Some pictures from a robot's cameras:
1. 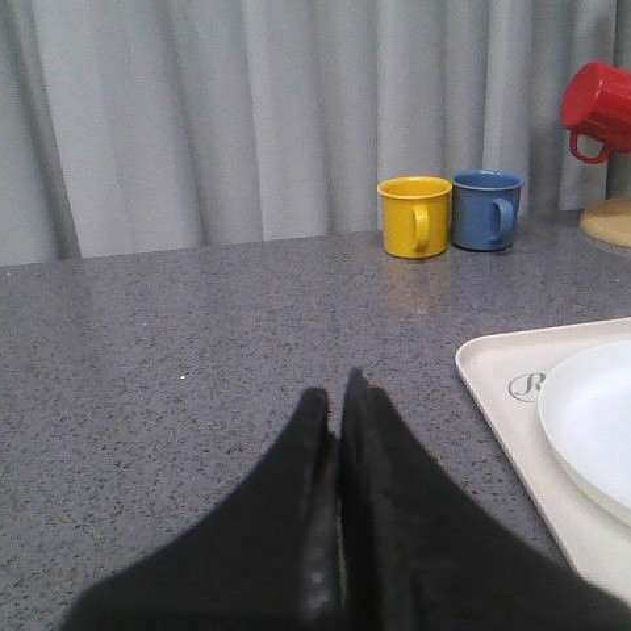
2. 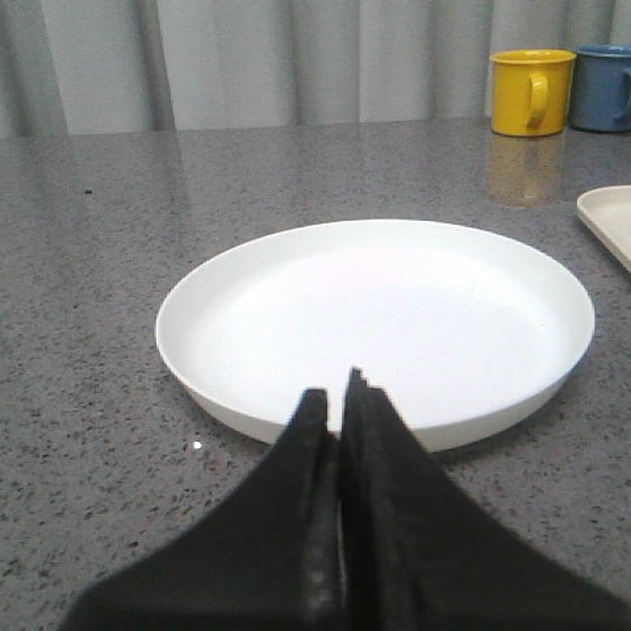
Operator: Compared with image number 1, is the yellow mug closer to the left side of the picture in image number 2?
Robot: no
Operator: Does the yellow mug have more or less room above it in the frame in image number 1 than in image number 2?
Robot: more
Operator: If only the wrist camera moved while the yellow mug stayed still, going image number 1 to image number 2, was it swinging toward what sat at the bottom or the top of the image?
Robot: the bottom
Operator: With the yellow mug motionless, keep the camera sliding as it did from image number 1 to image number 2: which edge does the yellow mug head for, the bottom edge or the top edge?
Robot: the top edge
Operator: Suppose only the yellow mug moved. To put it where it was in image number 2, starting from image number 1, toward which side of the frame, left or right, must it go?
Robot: right
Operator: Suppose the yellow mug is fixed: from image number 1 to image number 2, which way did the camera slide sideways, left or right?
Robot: left
